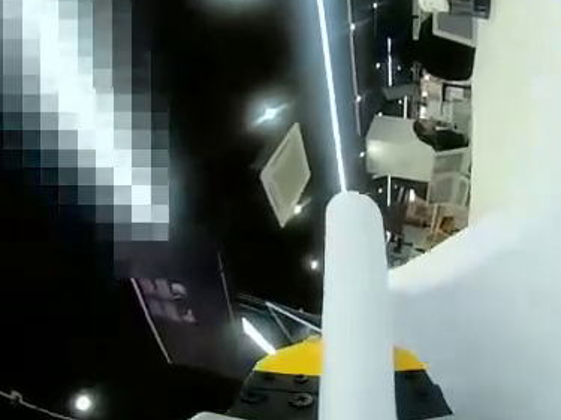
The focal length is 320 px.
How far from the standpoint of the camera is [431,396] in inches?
2.66

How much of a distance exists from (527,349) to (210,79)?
2981 millimetres

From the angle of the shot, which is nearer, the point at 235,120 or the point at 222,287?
the point at 222,287

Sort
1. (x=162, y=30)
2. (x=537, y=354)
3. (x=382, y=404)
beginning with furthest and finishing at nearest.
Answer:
(x=162, y=30)
(x=537, y=354)
(x=382, y=404)

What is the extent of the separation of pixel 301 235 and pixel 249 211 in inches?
47.90

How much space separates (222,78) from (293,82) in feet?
3.748

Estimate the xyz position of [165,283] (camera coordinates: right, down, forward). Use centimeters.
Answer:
(-32.6, 20.2, 82.4)

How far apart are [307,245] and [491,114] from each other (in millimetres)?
4293

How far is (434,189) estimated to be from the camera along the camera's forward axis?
3219mm

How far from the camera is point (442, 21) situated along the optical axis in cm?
161.0

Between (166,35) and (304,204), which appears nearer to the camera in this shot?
(166,35)

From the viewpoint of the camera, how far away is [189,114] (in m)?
2.628

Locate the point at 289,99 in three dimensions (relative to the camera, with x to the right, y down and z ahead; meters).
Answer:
(0.080, -1.328, 3.638)

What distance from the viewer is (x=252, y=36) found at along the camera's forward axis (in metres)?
2.923

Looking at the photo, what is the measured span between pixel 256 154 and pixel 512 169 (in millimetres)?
3264

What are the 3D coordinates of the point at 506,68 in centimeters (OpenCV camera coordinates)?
(31.3, -20.6, 33.0)

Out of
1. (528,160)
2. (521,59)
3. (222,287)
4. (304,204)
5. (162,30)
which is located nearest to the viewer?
(528,160)

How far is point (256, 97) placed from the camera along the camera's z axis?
3229mm

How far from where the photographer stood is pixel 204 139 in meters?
2.839

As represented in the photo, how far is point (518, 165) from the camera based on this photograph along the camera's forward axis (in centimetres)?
25.1

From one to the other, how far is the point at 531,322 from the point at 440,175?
322.8cm

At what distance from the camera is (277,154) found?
10.767 feet
